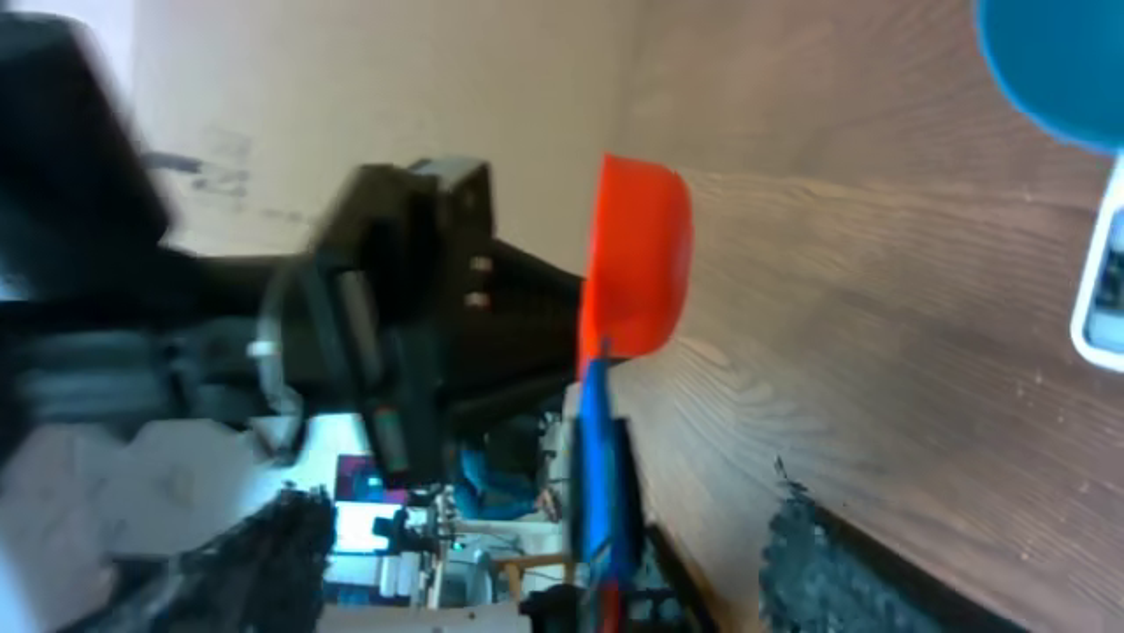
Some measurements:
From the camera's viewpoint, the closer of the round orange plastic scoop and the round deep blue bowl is the round orange plastic scoop.
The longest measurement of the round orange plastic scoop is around 53 millimeters.
